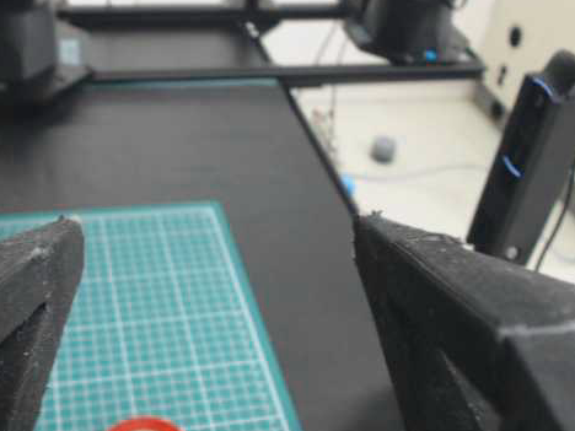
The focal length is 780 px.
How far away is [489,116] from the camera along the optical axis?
2.42m

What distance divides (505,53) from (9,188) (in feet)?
6.29

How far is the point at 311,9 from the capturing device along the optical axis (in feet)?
3.49

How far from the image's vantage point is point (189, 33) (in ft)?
3.23

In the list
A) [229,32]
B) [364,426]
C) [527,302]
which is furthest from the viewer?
[229,32]

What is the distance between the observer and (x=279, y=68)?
920mm

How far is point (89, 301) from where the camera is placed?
60.1 centimetres

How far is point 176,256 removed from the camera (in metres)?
0.66

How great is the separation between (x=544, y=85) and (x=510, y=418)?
1.270 feet

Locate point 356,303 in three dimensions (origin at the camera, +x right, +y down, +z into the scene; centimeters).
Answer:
(5.6, 7.2, 64.6)

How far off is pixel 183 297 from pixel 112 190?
0.490 feet

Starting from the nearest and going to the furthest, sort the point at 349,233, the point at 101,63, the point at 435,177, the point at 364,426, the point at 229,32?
the point at 364,426 → the point at 349,233 → the point at 101,63 → the point at 229,32 → the point at 435,177

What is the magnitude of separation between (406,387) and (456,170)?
6.814 ft

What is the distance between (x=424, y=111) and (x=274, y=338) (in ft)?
6.19

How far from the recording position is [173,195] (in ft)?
2.36

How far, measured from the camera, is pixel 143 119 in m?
0.81

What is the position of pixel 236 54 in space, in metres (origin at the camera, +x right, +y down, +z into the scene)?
(-0.063, -0.198, 0.957)

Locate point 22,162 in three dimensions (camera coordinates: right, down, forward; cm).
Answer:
(-25.0, -5.0, 72.3)

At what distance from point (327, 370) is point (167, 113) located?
365mm

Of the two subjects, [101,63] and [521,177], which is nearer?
[521,177]

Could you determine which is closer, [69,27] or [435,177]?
[69,27]

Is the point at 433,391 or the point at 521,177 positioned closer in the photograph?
the point at 433,391

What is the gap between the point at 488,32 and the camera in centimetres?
240.8
